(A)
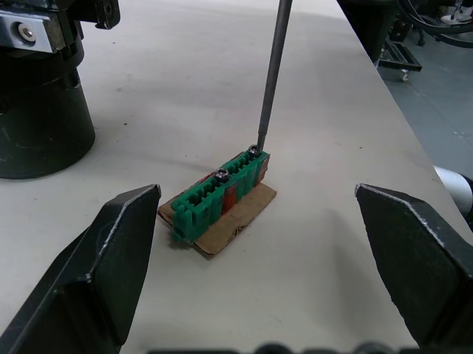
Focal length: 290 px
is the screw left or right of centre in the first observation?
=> left
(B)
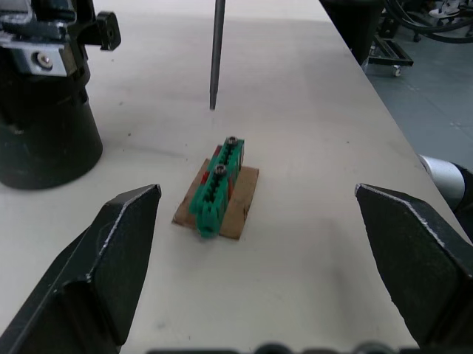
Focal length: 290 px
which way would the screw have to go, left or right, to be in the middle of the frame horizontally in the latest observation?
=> right
